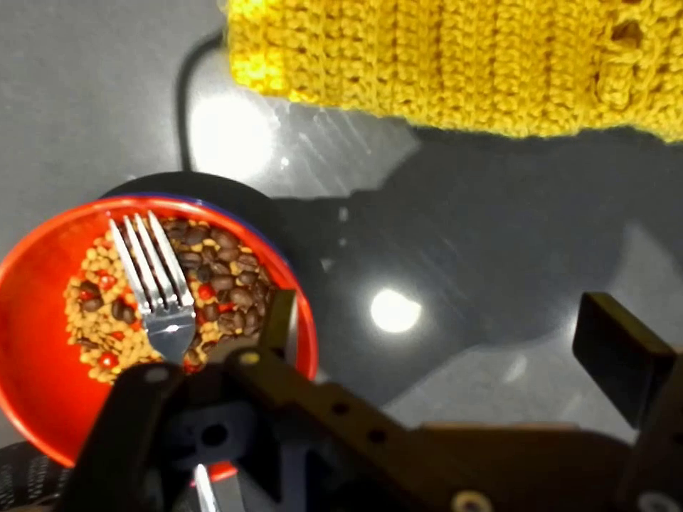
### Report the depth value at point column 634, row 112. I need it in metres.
0.237 m

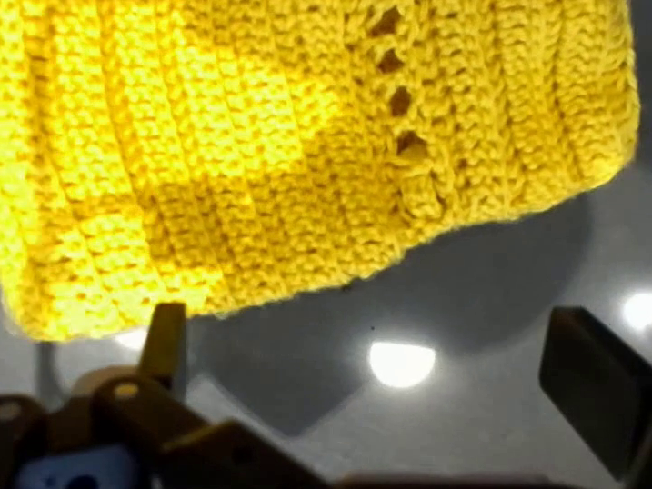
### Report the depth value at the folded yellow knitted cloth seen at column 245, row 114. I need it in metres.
0.264 m

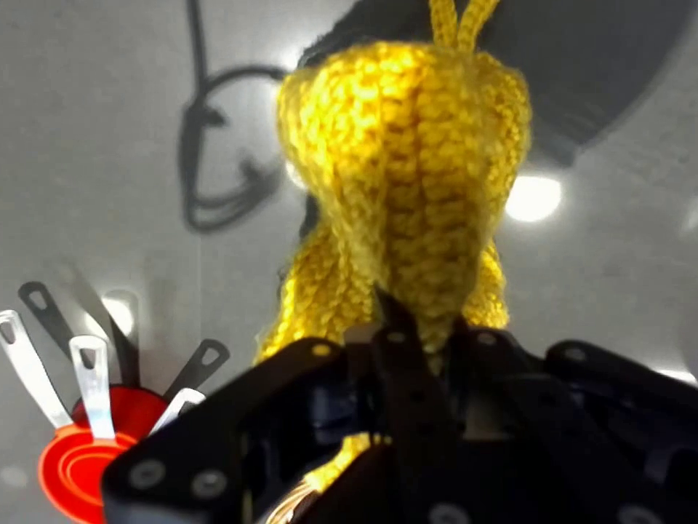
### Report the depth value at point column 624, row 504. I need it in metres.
0.074 m

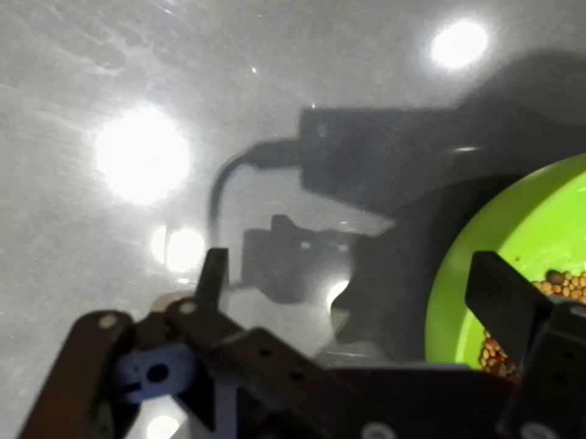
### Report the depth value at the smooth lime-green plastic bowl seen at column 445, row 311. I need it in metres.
0.219 m

